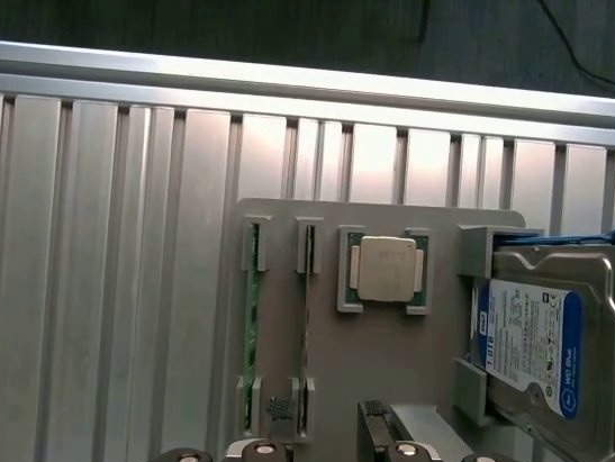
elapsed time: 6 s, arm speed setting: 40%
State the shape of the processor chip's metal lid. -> Roughly square, with rounded corners
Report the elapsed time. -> 6 s
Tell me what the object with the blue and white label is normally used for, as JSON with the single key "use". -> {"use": "storing computer data"}
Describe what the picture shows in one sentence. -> A grey fixture on a ribbed metal surface holds two upright circuit boards, a processor chip and a hard drive, with parts of a gripper visible at the bottom edge.
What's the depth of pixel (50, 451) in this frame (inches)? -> Roughly 11.7 in.
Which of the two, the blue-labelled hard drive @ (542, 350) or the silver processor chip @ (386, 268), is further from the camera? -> The silver processor chip, by depth.
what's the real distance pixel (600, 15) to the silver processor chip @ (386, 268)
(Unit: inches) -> ~54.6 in
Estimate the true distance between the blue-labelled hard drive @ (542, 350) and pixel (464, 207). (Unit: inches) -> I get 5.0 in.
